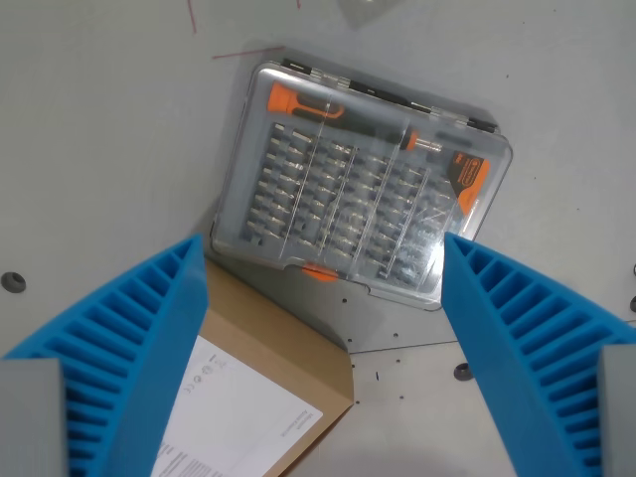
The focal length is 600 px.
does the grey worktop at (99, 149) sit further than 71 cm away from the lens
no
Depth of the brown cardboard box at (263, 338) from the viewer?
40.2 cm
how far away is the spot at (365, 197) from the camera in this shot
39.9 cm
